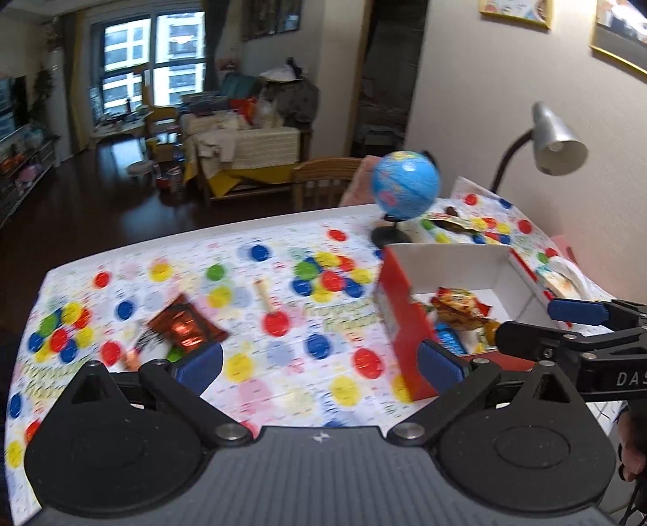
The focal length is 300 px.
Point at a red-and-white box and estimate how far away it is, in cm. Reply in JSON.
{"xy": [414, 269], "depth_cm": 49.6}
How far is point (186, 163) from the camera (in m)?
1.96
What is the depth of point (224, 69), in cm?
365.7
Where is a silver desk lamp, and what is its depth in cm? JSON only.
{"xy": [560, 152], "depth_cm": 48.4}
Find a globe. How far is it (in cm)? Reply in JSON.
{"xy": [405, 181], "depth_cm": 52.1}
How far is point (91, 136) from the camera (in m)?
2.38
